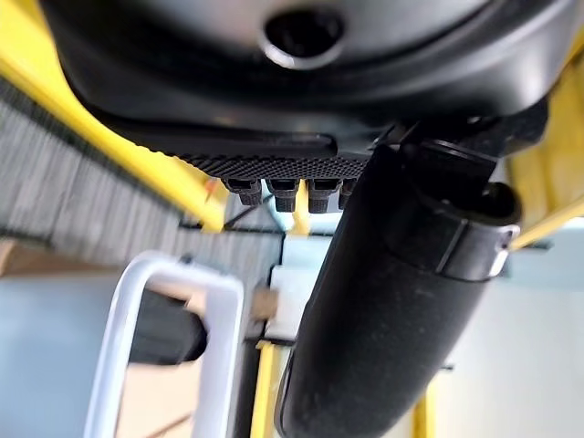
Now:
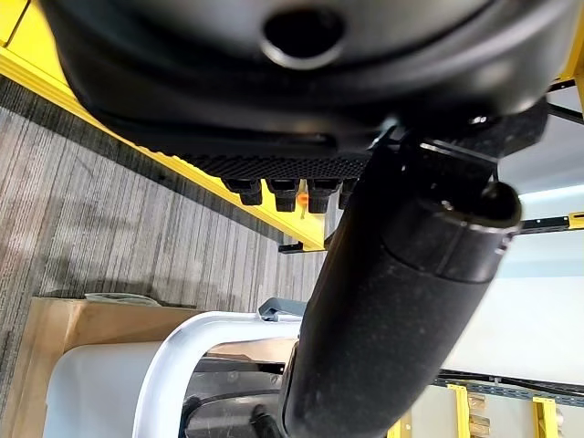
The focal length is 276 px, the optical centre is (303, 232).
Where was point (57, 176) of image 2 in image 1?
out of view
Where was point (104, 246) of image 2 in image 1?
[9, 197]
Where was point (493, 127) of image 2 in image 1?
on the gripper
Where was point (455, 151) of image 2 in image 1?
on the gripper
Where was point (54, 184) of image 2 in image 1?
out of view
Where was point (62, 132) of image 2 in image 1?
out of view
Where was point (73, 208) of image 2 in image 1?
out of view
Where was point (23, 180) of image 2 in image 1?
out of view
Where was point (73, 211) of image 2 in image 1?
out of view
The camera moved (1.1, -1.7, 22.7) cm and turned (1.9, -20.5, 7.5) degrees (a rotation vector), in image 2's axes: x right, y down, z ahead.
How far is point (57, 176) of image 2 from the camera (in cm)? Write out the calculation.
In image 1: out of view, so can't triangulate
Depth by eye ~ 51.6 cm
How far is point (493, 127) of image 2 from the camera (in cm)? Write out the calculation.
In image 1: it moves with the camera, so can't triangulate
Depth by eye ~ 5.3 cm
